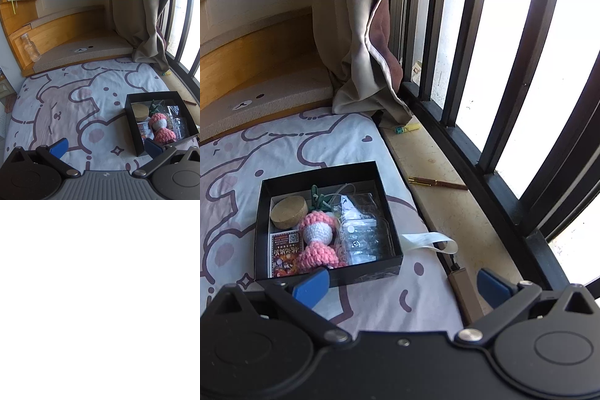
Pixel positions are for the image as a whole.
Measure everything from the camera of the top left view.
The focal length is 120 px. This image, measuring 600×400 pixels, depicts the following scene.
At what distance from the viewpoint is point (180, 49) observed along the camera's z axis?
0.438 m

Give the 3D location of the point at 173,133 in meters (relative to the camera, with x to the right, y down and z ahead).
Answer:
(0.200, 0.086, 0.254)

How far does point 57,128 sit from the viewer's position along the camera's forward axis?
13.71 inches

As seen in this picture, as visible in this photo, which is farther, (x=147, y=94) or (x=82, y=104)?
(x=82, y=104)

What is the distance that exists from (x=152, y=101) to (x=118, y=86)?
0.518 ft

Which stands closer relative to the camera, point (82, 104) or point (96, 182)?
point (96, 182)

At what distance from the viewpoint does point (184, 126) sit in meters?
0.288

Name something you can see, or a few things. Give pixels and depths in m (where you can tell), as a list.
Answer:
- pink crocheted doll (160, 124): 0.286 m
- curtain (141, 30): 0.523 m
- black open box (129, 105): 0.319 m
- clear plastic packet (180, 126)
- clear bottle (30, 47)
- cork lid (140, 110): 0.342 m

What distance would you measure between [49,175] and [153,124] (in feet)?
1.032

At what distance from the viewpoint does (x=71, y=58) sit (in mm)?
547

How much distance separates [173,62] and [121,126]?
0.475 meters

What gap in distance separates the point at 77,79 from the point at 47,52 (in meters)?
0.335

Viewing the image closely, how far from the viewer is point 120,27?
0.639m

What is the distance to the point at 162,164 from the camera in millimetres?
62

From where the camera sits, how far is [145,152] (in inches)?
9.56

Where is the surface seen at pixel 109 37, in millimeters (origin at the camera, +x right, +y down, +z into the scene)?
(53, -414, 678)

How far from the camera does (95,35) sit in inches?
28.57

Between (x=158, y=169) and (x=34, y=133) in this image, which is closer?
(x=158, y=169)
